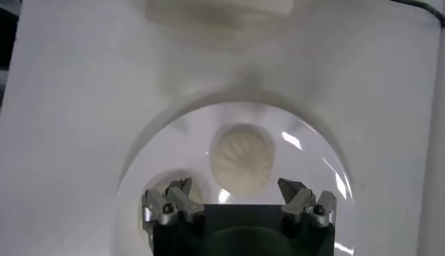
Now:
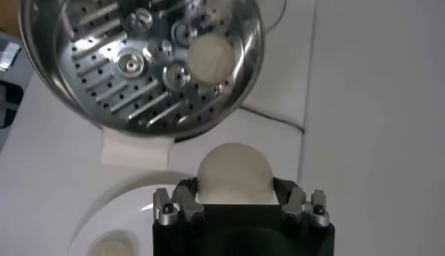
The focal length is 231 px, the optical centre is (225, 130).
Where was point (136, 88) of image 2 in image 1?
out of view
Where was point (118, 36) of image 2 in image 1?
out of view
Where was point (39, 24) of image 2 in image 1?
out of view
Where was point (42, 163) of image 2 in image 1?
[66, 78]
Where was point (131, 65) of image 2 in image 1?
out of view
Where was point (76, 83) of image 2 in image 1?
out of view
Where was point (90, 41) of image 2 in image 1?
out of view
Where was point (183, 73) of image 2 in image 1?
out of view
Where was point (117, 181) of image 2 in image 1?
[170, 103]
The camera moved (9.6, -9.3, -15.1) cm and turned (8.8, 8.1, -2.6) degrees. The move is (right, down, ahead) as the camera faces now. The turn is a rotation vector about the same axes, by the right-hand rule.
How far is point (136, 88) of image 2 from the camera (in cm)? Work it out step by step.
In image 1: out of view, so can't triangulate
Estimated depth ≈ 33.8 cm
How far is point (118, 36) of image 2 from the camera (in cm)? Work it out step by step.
In image 1: out of view, so can't triangulate
Estimated depth ≈ 33.9 cm
